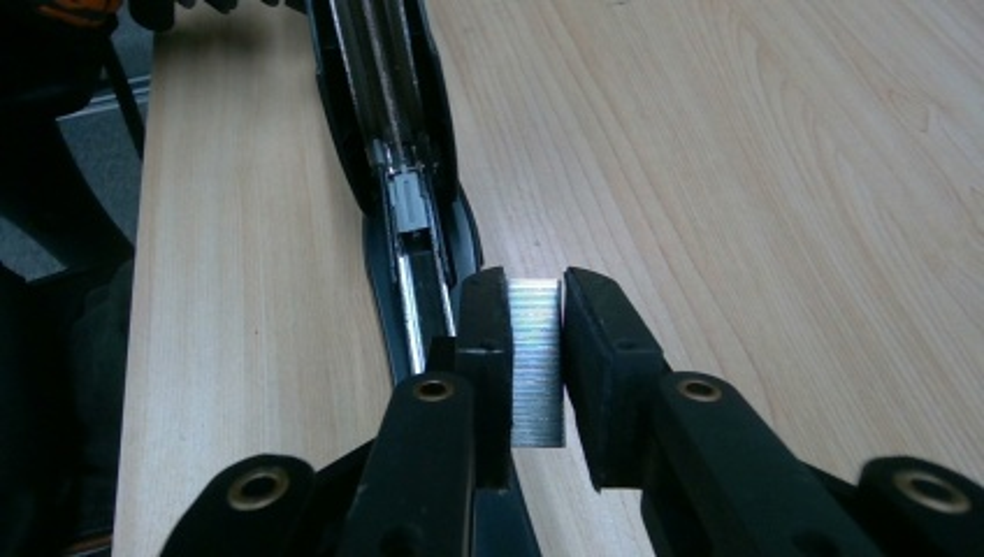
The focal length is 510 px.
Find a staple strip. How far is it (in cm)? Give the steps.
Location: (534, 358)
Edge pixels: (533, 279), (536, 446)
Apparent size = √((536 - 533)² + (446 - 279)²) = 167 px
Real size ≈ 3.4 cm
Distance = focal length × real size / apparent size = 510 × 3.4 / 167 = 10.4 cm
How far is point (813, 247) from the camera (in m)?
0.24
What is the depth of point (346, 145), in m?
0.20
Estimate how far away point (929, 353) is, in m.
0.21
